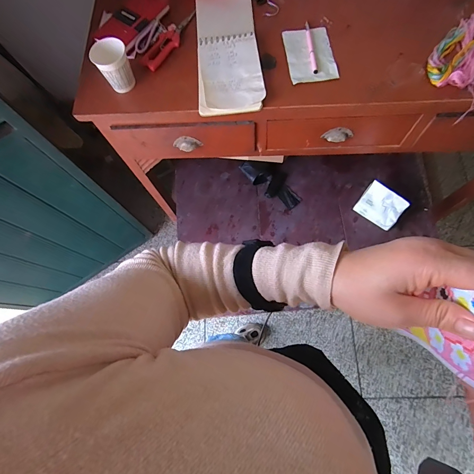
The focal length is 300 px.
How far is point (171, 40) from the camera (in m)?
0.708
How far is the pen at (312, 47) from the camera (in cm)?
68.1
